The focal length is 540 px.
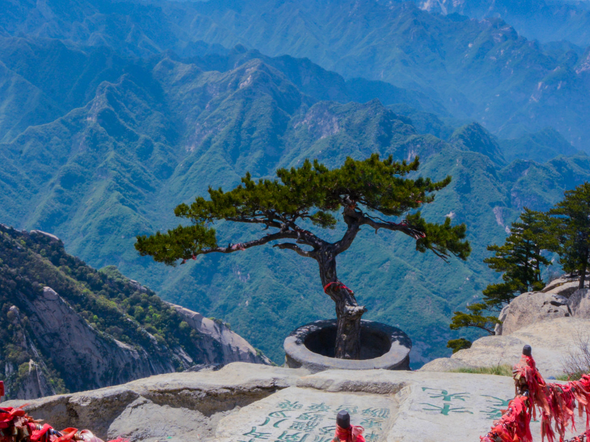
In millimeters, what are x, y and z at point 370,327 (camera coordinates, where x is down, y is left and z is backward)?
(2798, -1985, -14589)

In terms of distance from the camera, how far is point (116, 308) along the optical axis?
189 ft

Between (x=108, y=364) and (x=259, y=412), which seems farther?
(x=108, y=364)

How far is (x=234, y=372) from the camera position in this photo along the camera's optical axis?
1066cm

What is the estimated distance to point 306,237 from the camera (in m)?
14.0

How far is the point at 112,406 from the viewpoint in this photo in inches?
352

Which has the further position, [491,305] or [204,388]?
[491,305]

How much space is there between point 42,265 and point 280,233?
1833 inches

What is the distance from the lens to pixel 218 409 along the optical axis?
9.56 metres

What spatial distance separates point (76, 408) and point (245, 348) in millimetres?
59870

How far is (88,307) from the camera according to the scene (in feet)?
179

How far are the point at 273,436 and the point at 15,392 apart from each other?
129 feet

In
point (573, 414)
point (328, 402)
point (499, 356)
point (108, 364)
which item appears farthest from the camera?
point (108, 364)

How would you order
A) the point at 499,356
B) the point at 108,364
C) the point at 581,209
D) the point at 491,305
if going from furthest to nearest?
the point at 108,364
the point at 491,305
the point at 581,209
the point at 499,356

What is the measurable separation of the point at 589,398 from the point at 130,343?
53.4 metres

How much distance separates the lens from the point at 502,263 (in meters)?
31.9

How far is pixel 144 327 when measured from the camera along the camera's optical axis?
2363 inches

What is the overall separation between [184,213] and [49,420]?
670 cm

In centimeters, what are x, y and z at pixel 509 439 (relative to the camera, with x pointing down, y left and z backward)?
(211, -208, -544)

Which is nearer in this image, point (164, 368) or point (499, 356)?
point (499, 356)

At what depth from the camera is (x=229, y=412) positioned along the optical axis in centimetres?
935

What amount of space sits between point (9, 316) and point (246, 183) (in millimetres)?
40162

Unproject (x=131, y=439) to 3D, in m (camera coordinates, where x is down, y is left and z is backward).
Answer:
(3.33, 2.51, -8.55)
